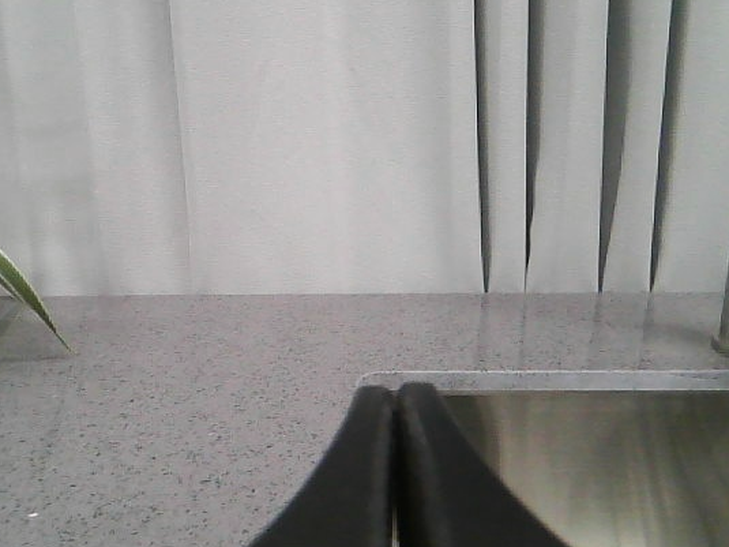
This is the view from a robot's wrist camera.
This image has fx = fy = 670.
**Question:** What's the distance to the spot at pixel (489, 126) from the camera position? Reply in plain English.
**Answer:** Maybe 594 millimetres.

**Question:** Can you tell how far the spot at pixel (632, 126) is from the camera? Reply in plain English.
**Answer:** About 587 millimetres from the camera.

**Question:** Depth to the spot at pixel (342, 85), please. Reply in plain English.
**Answer:** 584 millimetres from the camera.

**Question:** Give the depth of the spot at pixel (515, 360) relative to the camera. Reply in plain English.
**Answer:** I'd say 496 millimetres.

**Question:** Can you estimate how far the spot at pixel (489, 126) is from the spot at pixel (515, 360)? Reply in plain English.
**Answer:** roughly 217 millimetres

**Question:** Is the spot at pixel (402, 6) less than 1100 millimetres out from the lens? Return a boolean.
**Answer:** True

**Question:** What distance separates the spot at pixel (232, 274) from the camera? Reply in plain English.
**Answer:** It's 626 millimetres away.

